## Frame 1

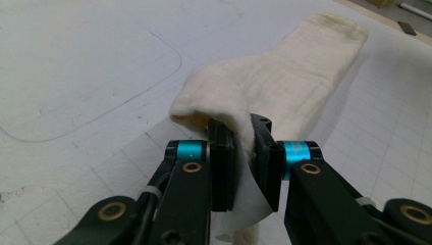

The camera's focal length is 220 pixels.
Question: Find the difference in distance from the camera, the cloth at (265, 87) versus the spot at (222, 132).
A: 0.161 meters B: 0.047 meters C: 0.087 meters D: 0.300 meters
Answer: C

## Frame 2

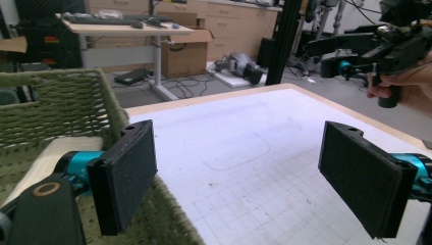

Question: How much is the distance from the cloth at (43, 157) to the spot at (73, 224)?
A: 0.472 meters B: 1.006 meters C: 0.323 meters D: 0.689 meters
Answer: C

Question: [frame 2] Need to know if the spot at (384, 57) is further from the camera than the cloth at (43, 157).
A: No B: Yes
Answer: A

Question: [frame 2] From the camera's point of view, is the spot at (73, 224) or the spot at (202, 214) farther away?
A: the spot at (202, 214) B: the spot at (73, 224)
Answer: A

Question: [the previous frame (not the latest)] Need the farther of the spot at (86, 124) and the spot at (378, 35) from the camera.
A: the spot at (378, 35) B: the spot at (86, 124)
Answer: A

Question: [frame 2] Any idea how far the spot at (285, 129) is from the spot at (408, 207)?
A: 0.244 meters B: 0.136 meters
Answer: A

